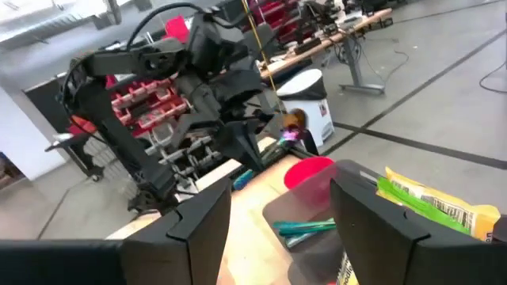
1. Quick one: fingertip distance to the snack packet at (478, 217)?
Around 25.0 cm.
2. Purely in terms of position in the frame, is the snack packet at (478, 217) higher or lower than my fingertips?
Lower.
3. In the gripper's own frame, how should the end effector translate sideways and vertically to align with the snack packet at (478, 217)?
20.4 cm to the right, 9.6 cm down.
